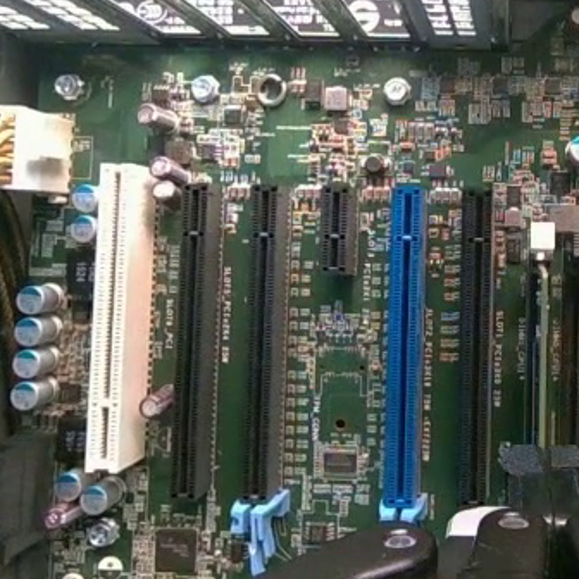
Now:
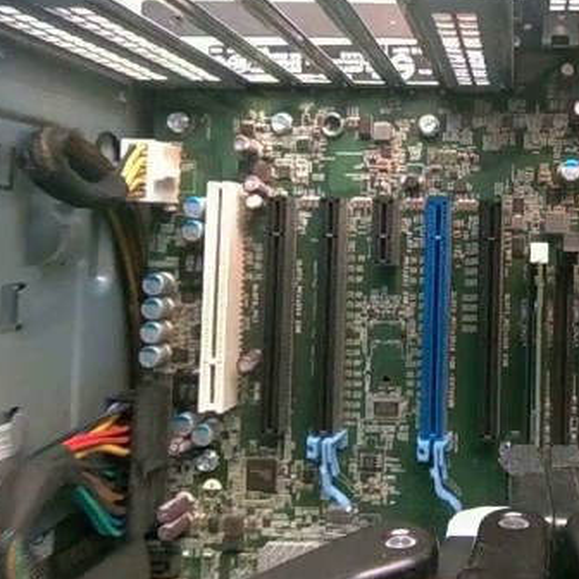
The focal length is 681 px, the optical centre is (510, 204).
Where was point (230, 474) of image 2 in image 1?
[133, 550]
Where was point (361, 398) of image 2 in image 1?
[307, 449]
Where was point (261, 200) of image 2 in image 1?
[174, 189]
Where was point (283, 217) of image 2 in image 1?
[203, 211]
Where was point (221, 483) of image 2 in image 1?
[122, 562]
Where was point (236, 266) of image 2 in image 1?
[142, 275]
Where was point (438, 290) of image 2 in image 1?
[408, 306]
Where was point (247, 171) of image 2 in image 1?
[158, 151]
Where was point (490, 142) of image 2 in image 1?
[477, 113]
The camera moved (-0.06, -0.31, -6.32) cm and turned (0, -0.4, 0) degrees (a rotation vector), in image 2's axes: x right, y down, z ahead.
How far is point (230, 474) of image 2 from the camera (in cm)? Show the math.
Match in image 1: (133, 550)
Lens distortion: too large to triangulate
Depth ≈ 26.3 cm
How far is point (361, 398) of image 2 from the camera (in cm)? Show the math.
Match in image 1: (307, 449)
Lens distortion: small
With the camera's turn undone = (307, 449) rotated by (0, 0.4, 0) degrees = (312, 448)
Disparity in y = 448 − 398 = 50 px
Pixels from centre = 448 − 204 = 244 px
Depth = (focal length × move down − pixels from centre × move ahead) / disparity = (681 × (-0.31) − 244 × (-6.32)) / 50 = (-211.11 − (-1542.08)) / 50 = 1330.97 / 50 = 26.6 cm
